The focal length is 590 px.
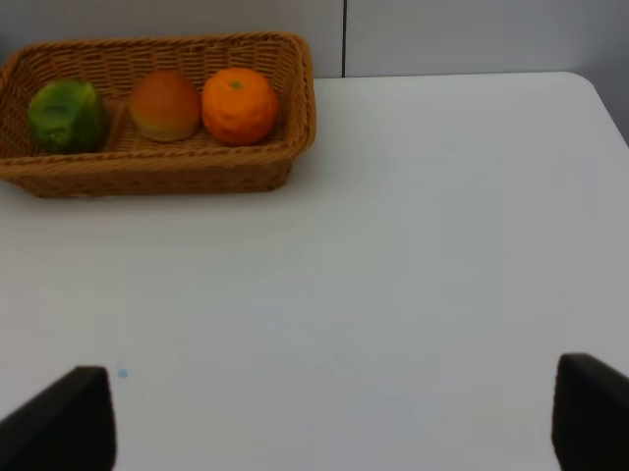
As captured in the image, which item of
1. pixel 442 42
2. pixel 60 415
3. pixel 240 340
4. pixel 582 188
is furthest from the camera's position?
pixel 442 42

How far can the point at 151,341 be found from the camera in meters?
0.447

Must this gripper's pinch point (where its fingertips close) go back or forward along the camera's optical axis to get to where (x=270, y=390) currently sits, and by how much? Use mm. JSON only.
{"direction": "forward", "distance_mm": 298}

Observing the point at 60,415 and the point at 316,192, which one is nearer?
the point at 60,415

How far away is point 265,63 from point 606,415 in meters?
0.584

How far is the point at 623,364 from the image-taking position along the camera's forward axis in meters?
0.425

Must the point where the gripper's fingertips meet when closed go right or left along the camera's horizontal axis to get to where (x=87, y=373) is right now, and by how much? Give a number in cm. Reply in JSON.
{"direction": "left", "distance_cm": 4.6}

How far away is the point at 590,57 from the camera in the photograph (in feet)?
2.221

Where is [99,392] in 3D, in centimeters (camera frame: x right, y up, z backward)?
(-4.0, -2.9, -11.3)

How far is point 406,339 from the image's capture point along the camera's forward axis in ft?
1.455

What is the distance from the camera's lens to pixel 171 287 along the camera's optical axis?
483mm

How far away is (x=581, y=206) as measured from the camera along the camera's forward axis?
1.762ft

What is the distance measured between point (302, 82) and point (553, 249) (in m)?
0.272

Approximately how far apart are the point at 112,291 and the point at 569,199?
40.8 cm

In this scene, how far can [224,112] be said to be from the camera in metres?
0.547

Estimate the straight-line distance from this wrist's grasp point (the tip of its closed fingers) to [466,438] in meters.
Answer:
0.304

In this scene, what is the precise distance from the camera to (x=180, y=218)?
0.538 metres

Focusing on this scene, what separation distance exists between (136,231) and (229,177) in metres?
0.096

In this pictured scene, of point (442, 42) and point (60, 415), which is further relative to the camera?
point (442, 42)

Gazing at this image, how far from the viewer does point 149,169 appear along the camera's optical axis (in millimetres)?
491

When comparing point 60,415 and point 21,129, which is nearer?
point 60,415

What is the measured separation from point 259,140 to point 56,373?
284mm

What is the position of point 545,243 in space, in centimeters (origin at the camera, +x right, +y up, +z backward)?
(19.8, -0.4, -50.6)

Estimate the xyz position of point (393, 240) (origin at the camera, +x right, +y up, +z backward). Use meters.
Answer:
(0.070, -0.001, -0.513)

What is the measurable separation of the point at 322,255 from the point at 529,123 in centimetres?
28.4

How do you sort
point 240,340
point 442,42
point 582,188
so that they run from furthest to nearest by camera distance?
point 442,42, point 582,188, point 240,340

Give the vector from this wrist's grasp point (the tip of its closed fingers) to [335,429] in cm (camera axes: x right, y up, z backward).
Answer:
(1.0, -9.6, -27.7)
